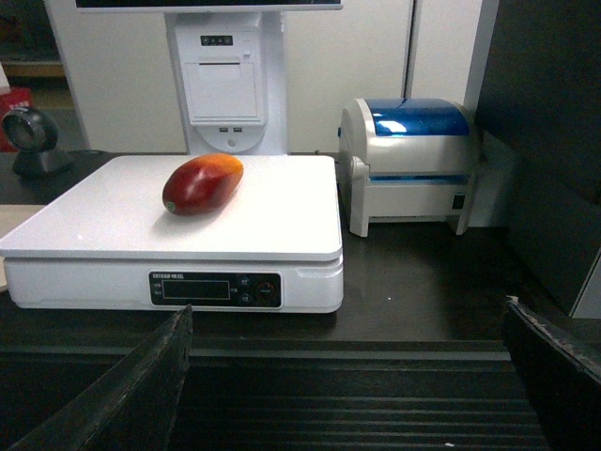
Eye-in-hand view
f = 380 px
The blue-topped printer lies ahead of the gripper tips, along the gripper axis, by 408 millimeters.
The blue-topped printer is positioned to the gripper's right.
